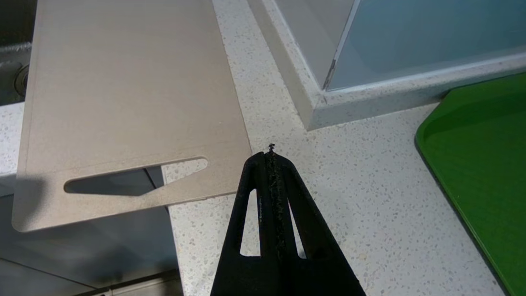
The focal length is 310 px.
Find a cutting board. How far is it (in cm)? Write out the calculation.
Pixel: (132, 106)
Edges: (24, 115), (241, 115)
Apparent size = 241 - 24 = 217 px
True size ≈ 24.7 cm
Distance from the camera = focal length · true size / apparent size = 310 · 24.7 / 217 = 35.3 cm
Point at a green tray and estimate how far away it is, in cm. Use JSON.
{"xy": [481, 132], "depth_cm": 33.5}
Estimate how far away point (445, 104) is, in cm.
33.3
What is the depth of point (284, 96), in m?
0.365
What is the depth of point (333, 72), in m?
0.294
